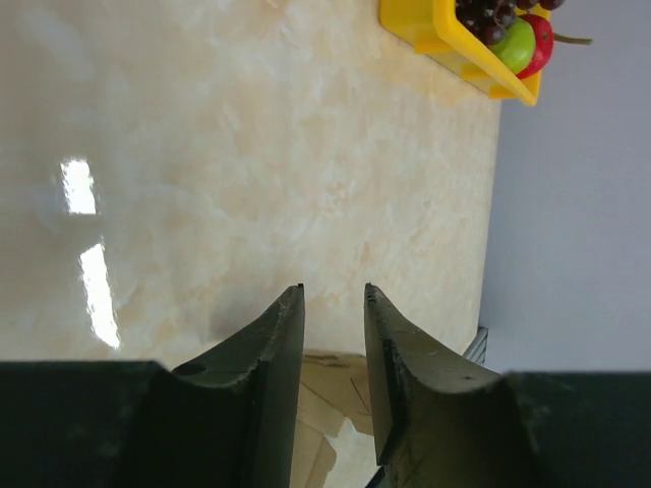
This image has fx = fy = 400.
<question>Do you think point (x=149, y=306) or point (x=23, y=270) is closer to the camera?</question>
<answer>point (x=23, y=270)</answer>
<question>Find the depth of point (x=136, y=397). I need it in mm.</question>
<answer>33</answer>
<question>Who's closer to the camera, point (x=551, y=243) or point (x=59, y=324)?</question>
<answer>point (x=59, y=324)</answer>
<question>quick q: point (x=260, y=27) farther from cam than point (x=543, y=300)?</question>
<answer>no</answer>
